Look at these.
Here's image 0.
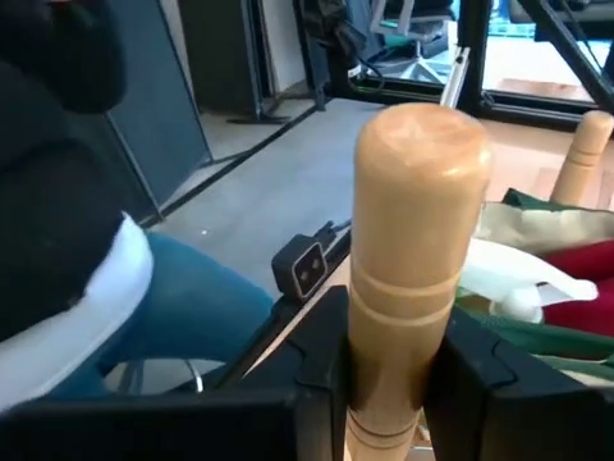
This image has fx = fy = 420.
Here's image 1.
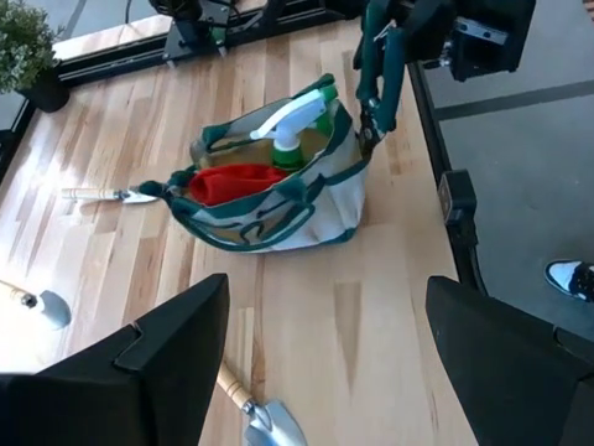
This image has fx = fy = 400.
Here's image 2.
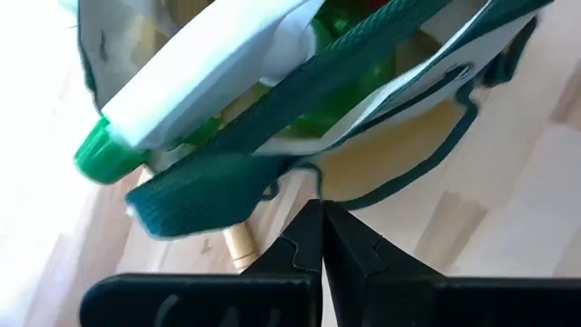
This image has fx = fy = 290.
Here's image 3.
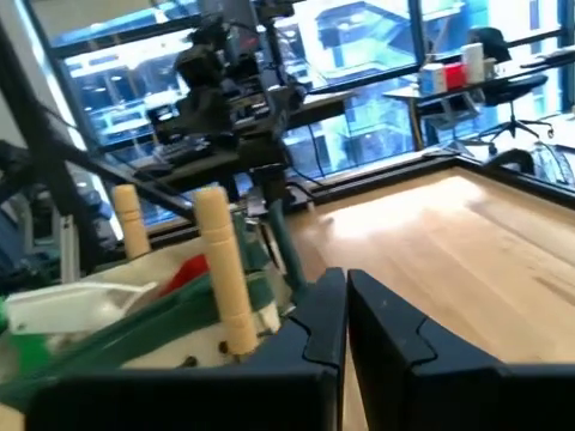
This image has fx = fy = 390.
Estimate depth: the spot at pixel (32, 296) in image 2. I'd estimate 27.7cm.
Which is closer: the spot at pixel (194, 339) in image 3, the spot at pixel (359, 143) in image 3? The spot at pixel (194, 339) in image 3.
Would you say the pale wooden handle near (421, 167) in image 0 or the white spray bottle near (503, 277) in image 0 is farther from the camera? The white spray bottle, I'd say.
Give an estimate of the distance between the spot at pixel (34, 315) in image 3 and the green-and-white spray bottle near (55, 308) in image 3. Looks like 1.1cm.
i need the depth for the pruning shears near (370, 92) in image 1 It's about 33.5cm away.
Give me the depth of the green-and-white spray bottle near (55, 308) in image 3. Maybe 24.1cm.
